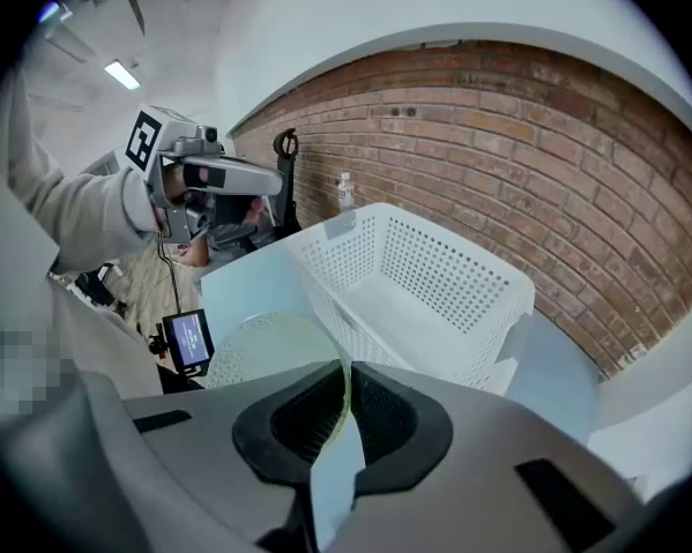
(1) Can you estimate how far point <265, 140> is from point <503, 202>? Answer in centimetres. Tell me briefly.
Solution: Around 211.8 centimeters.
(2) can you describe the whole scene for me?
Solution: a gripper with dark jaw pads holds a pale round item with holes in it over a light blue table, where an empty white basket sits. behind the table there's a curved brick wall and a small clear bottle. on the left, someone in light-coloured sleeves has another gripper device with a black and white marker on it, and there's a small lit screen below.
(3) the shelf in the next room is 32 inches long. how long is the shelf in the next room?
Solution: it's 32 inches long.
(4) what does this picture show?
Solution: a gripper is holding the edge of a round, pale, perforated item next to a white plastic basket on a light blue table.
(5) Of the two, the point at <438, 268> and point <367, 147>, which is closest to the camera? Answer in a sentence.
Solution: The point at <438, 268> is nearer.
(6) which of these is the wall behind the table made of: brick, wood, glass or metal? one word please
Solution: brick
